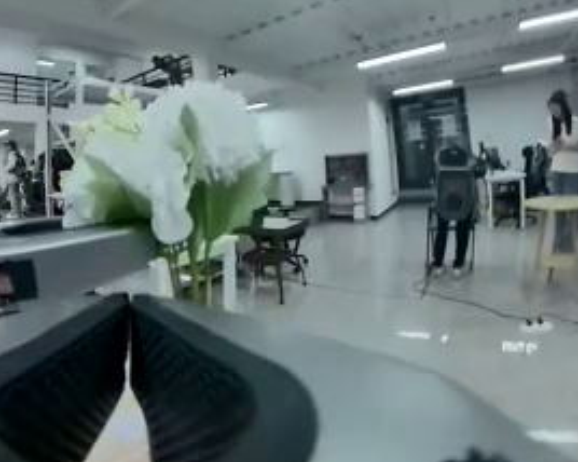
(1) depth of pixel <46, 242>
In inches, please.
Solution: 5.2 in.
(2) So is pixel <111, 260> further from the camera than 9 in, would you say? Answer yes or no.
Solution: No.
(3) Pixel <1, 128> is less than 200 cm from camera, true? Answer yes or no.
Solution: No.
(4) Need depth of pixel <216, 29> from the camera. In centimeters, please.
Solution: 366.1 cm.
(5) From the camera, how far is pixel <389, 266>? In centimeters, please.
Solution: 411.4 cm.
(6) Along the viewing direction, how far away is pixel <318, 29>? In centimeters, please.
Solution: 412.3 cm.
